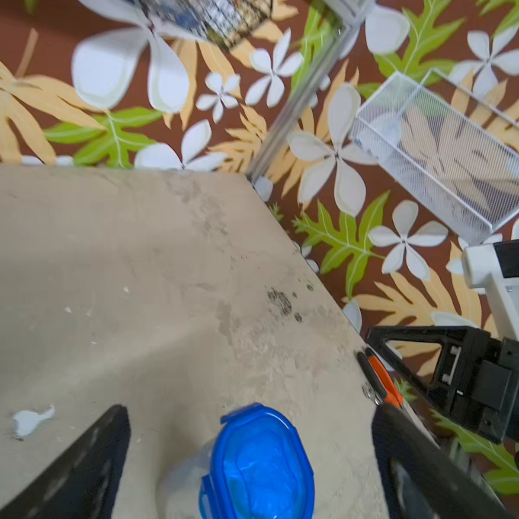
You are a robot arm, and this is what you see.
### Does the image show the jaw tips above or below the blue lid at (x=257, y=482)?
Above.

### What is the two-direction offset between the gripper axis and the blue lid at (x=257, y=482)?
0.002 m right, 0.134 m down.

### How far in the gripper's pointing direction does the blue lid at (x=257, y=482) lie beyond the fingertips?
0.052 m.

